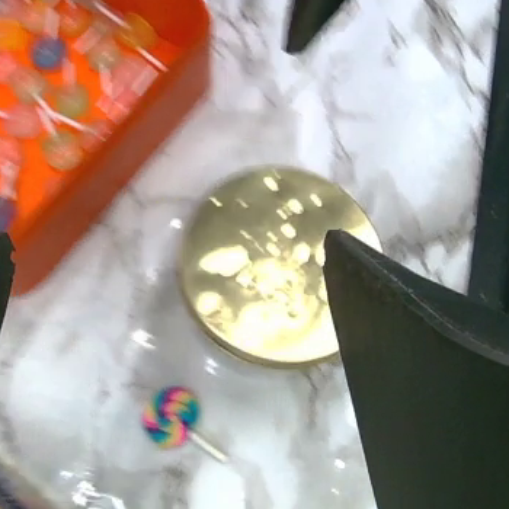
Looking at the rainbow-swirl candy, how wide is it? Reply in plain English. I'd say 0.9 inches.
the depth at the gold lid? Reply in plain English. That's 9.0 inches.
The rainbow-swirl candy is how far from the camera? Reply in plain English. The camera is 10.3 inches from the rainbow-swirl candy.
